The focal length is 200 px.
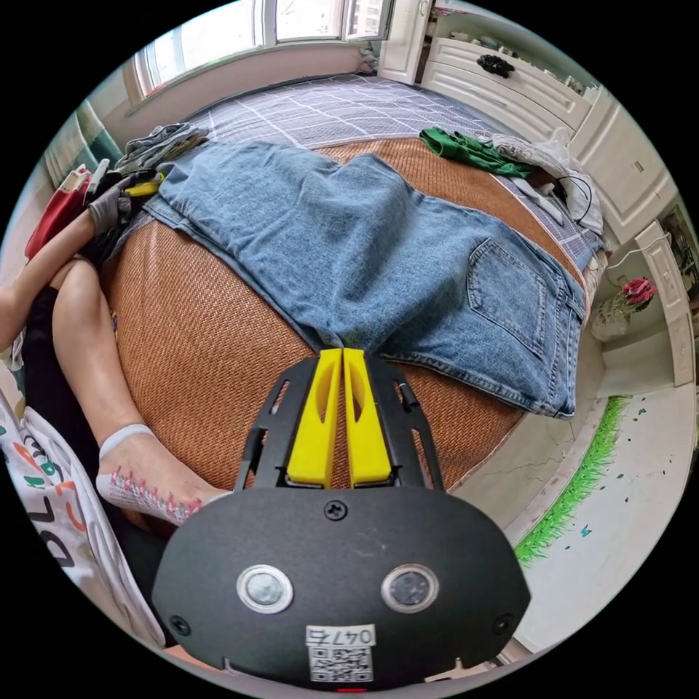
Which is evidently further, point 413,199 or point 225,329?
point 413,199

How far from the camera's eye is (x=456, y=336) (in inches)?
8.61

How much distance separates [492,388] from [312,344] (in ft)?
0.697

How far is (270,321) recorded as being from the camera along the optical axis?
8.73 inches

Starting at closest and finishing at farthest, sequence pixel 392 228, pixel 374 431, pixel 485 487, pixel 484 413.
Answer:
pixel 374 431 < pixel 484 413 < pixel 392 228 < pixel 485 487

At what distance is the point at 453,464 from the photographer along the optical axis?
0.192 m

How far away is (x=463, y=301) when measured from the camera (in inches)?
8.95

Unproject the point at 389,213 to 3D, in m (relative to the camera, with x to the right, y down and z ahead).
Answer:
(0.054, -0.210, 0.260)

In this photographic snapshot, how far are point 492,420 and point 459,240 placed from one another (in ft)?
0.819

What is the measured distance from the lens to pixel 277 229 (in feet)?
0.813

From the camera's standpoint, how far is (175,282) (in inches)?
8.93

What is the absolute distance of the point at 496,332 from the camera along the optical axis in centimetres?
22.1

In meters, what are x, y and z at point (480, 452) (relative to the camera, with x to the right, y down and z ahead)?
(0.151, 0.114, 0.198)

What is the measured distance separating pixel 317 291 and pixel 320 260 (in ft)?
0.157

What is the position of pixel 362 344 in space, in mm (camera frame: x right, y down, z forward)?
(9, -11, 204)

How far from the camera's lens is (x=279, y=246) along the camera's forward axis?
24.2cm

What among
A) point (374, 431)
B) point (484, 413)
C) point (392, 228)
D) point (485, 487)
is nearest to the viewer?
point (374, 431)

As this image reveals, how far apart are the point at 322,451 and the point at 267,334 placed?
0.182 m

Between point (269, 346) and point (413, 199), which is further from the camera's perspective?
point (413, 199)

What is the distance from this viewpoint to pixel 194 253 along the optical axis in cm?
24.1

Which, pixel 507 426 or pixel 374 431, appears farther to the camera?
pixel 507 426

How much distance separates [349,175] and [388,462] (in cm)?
43.6

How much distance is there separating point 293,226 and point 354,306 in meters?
0.161
